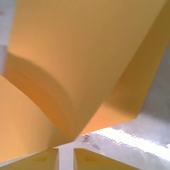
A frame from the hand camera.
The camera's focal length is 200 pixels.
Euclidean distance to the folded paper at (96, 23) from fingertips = 2.8 inches.
